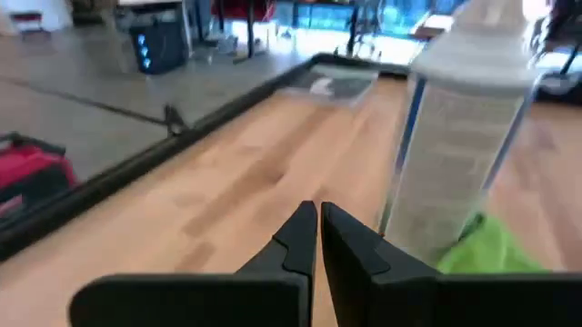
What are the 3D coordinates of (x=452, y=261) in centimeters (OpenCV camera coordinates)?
(10.7, 6.4, 19.6)

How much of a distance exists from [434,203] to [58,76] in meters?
4.194

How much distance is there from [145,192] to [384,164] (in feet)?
0.920

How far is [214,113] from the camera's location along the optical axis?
457mm

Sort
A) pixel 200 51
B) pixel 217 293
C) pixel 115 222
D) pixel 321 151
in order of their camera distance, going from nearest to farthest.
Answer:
1. pixel 217 293
2. pixel 115 222
3. pixel 321 151
4. pixel 200 51

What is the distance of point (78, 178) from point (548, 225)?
209.5 centimetres

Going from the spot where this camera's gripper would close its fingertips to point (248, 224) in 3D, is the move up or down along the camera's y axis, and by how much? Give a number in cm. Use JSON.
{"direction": "down", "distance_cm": 3.7}

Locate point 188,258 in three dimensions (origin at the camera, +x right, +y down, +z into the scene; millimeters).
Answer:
(-88, 78, 247)

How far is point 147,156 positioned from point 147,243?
13.1 centimetres

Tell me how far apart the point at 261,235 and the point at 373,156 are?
0.634ft

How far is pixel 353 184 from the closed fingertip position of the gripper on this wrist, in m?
0.232

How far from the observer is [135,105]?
265.6 centimetres

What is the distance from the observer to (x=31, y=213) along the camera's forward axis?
27.0cm

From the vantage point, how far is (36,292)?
0.218 meters

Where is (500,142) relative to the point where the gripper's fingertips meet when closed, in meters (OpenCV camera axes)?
(0.101, -0.032, 0.048)

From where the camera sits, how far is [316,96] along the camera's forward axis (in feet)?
1.775

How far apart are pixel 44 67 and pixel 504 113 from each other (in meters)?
4.651

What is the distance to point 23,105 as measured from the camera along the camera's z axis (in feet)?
8.496

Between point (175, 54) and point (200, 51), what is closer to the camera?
point (175, 54)

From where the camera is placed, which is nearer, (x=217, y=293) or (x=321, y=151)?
(x=217, y=293)

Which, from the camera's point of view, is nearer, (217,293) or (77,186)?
(217,293)

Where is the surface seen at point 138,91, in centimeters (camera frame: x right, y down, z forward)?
(-156.3, -75.9, 296.2)

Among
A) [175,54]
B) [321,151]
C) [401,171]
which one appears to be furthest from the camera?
[175,54]

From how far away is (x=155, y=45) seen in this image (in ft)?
11.039

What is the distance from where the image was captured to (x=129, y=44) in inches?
135.01

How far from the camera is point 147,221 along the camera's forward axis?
0.924 feet

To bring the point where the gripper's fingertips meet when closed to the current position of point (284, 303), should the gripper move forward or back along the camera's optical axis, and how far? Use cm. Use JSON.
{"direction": "back", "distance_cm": 7.5}
